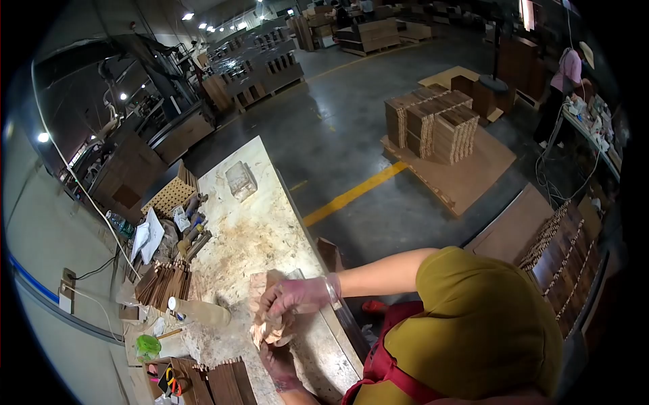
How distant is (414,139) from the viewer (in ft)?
5.39

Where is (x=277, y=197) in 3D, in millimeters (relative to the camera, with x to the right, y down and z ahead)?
(-174, 4, 831)

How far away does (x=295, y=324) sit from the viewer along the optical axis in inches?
19.53

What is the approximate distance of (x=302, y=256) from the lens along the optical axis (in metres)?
0.64

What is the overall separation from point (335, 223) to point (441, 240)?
85.4 centimetres

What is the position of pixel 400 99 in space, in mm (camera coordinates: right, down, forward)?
(694, -845, 1587)

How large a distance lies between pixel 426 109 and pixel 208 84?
18.959 ft

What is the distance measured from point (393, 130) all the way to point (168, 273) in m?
1.95

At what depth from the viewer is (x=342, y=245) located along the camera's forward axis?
5.277ft

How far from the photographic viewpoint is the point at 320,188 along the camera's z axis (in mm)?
1933

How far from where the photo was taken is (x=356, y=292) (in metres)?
0.34

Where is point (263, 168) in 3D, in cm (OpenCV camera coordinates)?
(-27.5, -13.2, 97.0)

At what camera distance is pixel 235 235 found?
79.6 centimetres

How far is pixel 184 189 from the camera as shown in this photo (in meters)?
1.02

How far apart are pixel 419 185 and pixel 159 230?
184.9 cm

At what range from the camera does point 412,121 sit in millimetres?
1536

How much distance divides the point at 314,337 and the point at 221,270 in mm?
465
